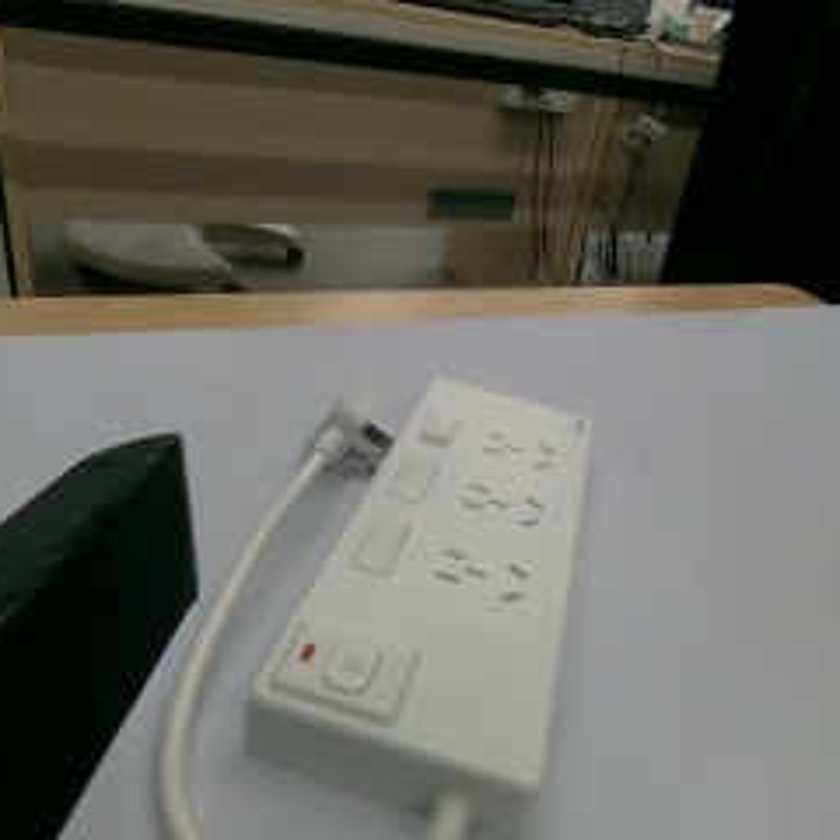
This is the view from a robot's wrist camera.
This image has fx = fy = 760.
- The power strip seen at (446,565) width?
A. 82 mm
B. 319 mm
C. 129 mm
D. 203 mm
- A
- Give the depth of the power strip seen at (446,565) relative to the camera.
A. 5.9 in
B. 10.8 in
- B
